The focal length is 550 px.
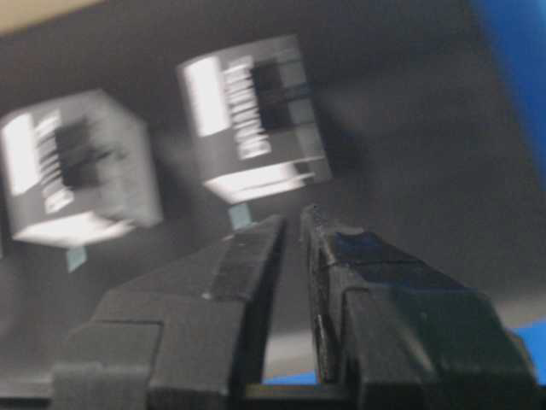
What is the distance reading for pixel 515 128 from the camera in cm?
27.7

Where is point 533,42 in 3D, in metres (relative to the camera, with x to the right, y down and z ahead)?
(0.136, -0.088, 0.285)

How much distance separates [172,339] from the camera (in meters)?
0.079

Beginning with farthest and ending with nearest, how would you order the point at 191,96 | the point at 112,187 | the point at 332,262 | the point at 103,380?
the point at 191,96 → the point at 112,187 → the point at 332,262 → the point at 103,380

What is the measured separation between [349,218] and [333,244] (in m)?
0.164

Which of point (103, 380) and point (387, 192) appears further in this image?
point (387, 192)

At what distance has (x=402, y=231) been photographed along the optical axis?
27.8 cm

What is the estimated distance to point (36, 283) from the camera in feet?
1.009

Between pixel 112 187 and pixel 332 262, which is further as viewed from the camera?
pixel 112 187

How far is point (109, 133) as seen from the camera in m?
0.262

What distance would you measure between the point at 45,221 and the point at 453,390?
0.715 ft

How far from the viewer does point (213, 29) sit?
0.315m

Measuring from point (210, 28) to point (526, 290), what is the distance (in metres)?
0.217

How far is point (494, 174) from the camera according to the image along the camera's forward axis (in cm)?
27.5

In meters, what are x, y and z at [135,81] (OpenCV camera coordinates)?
(-0.077, -0.075, 0.318)

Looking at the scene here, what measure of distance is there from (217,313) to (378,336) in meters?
0.024

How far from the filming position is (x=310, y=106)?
0.297m

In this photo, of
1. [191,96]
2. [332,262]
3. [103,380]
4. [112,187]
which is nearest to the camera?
[103,380]

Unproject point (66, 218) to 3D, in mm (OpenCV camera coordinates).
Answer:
(-92, 2, 250)

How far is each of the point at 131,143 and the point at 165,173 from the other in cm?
2.6

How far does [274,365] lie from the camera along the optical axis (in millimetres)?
279

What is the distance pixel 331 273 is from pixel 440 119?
0.622 ft

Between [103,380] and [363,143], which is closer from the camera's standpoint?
[103,380]
